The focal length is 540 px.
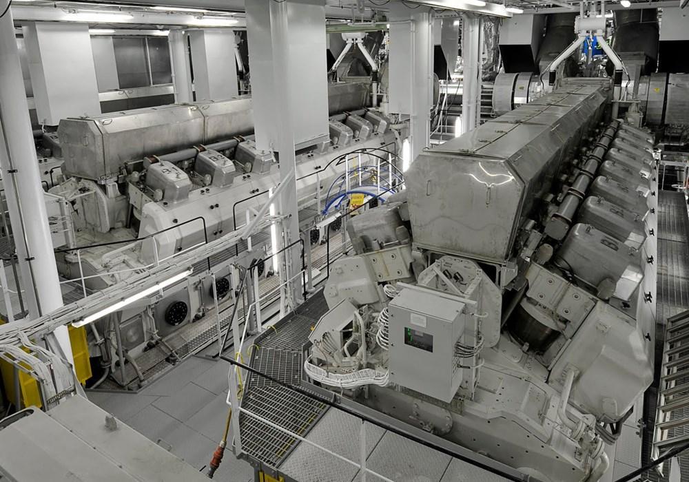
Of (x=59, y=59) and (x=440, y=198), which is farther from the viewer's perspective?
(x=59, y=59)

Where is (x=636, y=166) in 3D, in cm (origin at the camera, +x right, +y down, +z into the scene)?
(384, -97, 709)

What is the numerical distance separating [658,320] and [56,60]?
8643 mm

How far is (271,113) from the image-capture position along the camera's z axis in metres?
6.34

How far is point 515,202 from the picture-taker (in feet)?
11.3

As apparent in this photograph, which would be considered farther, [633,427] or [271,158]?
[271,158]

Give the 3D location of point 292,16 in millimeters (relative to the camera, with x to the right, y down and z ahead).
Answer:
(-586, -2527, 6074)

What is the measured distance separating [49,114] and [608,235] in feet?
25.5

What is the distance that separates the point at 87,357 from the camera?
5.95 meters

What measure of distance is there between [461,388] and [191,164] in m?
5.97

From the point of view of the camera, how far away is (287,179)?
20.8 ft

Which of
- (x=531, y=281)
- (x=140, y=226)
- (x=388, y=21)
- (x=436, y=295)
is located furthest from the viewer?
(x=388, y=21)

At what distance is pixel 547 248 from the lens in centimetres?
393

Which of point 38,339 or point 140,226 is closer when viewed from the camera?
point 38,339

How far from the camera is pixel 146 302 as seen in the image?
643cm

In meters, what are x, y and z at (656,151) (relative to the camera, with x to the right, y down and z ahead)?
(5.71, -1.63, 9.88)

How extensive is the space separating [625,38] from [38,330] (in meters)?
13.0

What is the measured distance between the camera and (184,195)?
24.4 feet

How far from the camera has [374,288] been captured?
14.3 ft

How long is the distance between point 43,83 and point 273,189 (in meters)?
3.75

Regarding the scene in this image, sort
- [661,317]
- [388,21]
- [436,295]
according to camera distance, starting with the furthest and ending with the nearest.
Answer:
1. [388,21]
2. [661,317]
3. [436,295]

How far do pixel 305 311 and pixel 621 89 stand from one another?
29.1 feet

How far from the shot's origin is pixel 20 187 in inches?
172
